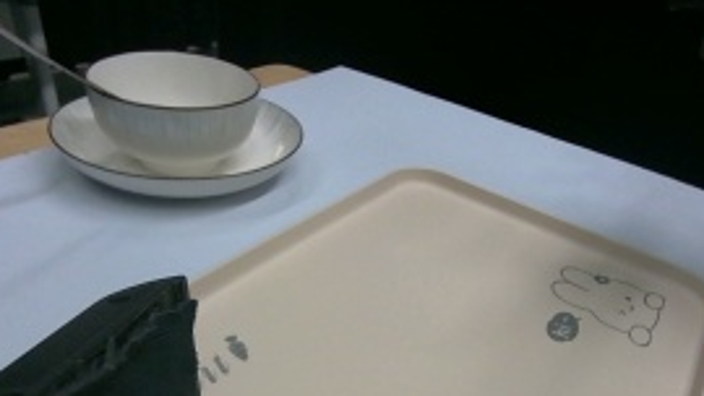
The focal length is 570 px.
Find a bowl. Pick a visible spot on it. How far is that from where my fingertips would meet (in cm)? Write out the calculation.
Where the fingertips would meet: pixel (457, 319), depth ≈ 11.4 cm
Bowl: pixel (157, 82), depth ≈ 43.0 cm
Forward = object depth − fingertip depth = 43.0 − 11.4 = 31.6 cm
Right of the fingertips ≈ -20.2 cm
Down from the fingertips ≈ -16.0 cm
Total distance = √(forward² + right² + down²) = √(31.6² + (-20.2)² + (-16.0)²) = 40.8 cm
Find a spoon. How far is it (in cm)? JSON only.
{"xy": [97, 89], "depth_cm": 35.8}
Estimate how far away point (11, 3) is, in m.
1.520
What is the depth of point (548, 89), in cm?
112.6
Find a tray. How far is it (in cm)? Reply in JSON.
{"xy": [457, 353], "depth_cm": 31.7}
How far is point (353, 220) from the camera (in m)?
0.414
